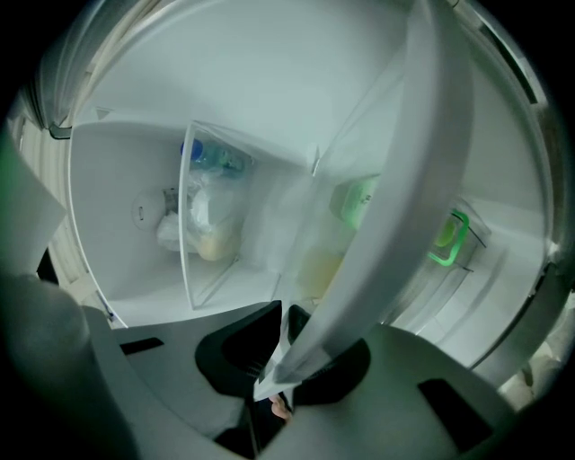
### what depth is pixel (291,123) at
124 mm

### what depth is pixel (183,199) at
186 mm

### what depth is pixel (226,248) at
415 mm

